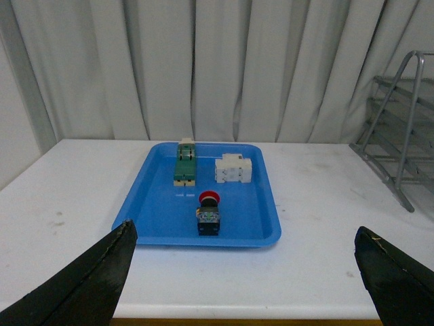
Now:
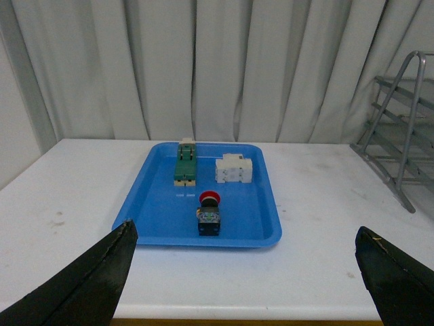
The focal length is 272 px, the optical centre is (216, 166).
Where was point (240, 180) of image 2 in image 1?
[239, 180]
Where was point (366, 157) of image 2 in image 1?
[365, 156]
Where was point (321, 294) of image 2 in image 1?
[321, 293]
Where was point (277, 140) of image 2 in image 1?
[276, 140]
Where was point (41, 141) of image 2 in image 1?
[41, 141]
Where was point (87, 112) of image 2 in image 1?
[87, 112]
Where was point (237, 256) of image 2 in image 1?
[236, 256]
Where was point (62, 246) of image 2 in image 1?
[62, 246]
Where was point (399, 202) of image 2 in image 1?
[398, 202]
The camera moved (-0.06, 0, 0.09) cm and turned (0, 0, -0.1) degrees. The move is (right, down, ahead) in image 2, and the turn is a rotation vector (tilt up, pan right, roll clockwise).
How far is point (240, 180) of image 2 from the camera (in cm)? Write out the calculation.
Match in image 1: (239, 180)
Lens distortion: small
Without the rotation = (239, 180) rotated by (0, 0, 0.1) degrees = (239, 180)
Parallax in x = 239 − 240 = -1 px, too small to triangulate
Estimated depth ≈ 59.2 cm
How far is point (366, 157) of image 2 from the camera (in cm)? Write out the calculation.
Match in image 1: (365, 156)
Lens distortion: small
Without the rotation = (365, 156) rotated by (0, 0, 0.1) degrees = (365, 156)
Parallax in x = 365 − 366 = -1 px, too small to triangulate
Estimated depth ≈ 68.6 cm
